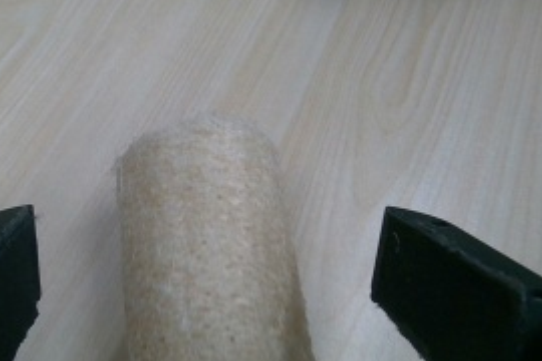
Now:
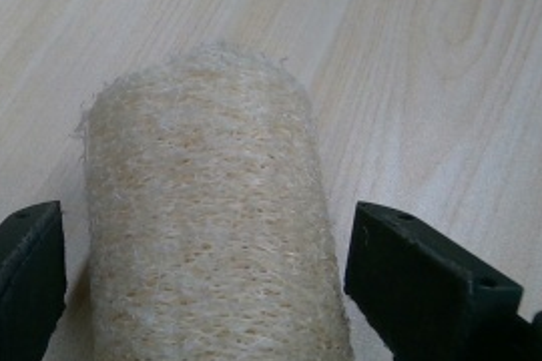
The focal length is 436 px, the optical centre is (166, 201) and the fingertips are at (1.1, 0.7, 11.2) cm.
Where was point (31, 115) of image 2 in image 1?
[70, 159]
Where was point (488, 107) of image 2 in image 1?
[420, 153]
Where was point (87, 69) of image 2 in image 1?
[112, 125]
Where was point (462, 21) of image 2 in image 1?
[399, 88]
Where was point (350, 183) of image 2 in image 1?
[314, 209]
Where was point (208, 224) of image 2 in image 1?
[204, 230]
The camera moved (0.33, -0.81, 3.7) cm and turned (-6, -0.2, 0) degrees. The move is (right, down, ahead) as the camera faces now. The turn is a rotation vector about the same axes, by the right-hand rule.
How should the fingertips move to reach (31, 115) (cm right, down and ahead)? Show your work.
Match in image 1: (70, 159)
Lens distortion: small
With the camera's turn undone = (70, 159) rotated by (6, 0.2, 0) degrees = (70, 112)
Parallax in x = 70 - 31 = 39 px
Pixels from centre = 70 - 166 = -96 px
Depth = (focal length × move right - pixels from centre × move ahead) / parallax = (436 × 0.33 - (-96) × 3.7) / 39 = (143.88 - (-355.2)) / 39 = 499.08 / 39 = 12.8 cm
Right of the camera = (x - centre x) × depth / focal length = (31 - 166) × 12.8 / 436 = -4.0 cm
Down from the camera = (y - centre y) × depth / focal length = (115 - 201) × 12.8 / 436 = -2.5 cm
From the fingertips = (right, down, depth) - fingertips = (-4.0, -2.5, 12.8) - (1.1, 0.7, 11.2) = (-5.1, -3.2, 1.6) cm
Is that point where the fingertips would close? no
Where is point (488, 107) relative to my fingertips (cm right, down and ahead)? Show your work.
Match in image 1: (420, 153)
Lens distortion: small
With the camera's turn undone = (420, 153) rotated by (6, 0.2, 0) degrees = (426, 106)
Parallax in x = 426 - 488 = -62 px
Pixels from centre = 426 - 166 = 260 px
Depth = (focal length × move right - pixels from centre × move ahead) / parallax = (436 × 0.33 - 260 × 3.7) / (-62) = (143.88 - 962) / (-62) = -818.12 / (-62) = 13.2 cm
Right of the camera ≈ 9.9 cm
Down from the camera ≈ -2.9 cm
From the fingertips = (right, down, depth) - fingertips = (9.9, -2.9, 13.2) - (1.1, 0.7, 11.2) = (8.8, -3.6, 2.0) cm
Is that point where the fingertips would close? no
